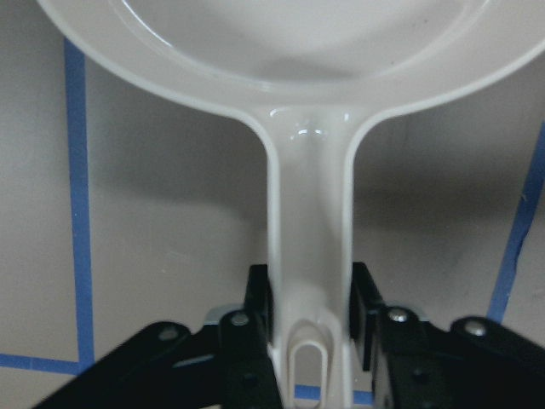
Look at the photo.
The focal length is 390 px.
Q1. What's the distance from my viewpoint to pixel <1, 144> in mm?
A1. Approximately 209mm.

Q2. Which is nearer to us in this shot, pixel <484, 243> or pixel <131, 62>?
A2. Pixel <131, 62> is nearer.

Q3. For pixel <107, 91> and pixel <379, 43>, whose distance to the camera is larger?
A3. I'd go with pixel <107, 91>.

Q4. Quick check: how far is pixel <1, 144> from pixel <107, 91> in mm?
A4. Close to 66mm.

Q5. Measure the straight-line distance from pixel <379, 43> to pixel <131, 62>. I need it in mm.
A5. The distance is about 104mm.

Q6. I want to know how far pixel <162, 276> is from the camera. I need it in mm.
A6. About 223mm from the camera.

Q7. Depth of pixel <43, 72> from the viewer in mm?
A7. About 201mm.

